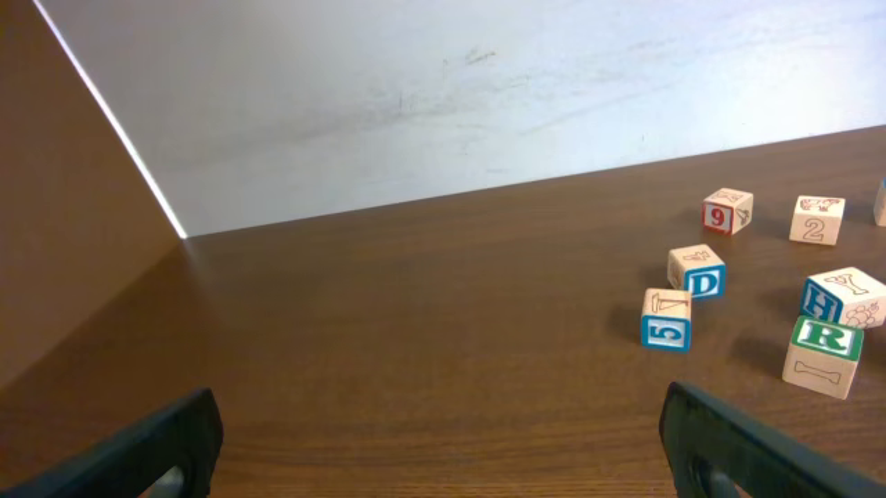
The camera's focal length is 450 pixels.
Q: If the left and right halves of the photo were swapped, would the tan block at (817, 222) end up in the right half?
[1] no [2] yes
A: 1
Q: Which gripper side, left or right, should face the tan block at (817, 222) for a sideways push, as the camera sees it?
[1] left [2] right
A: 2
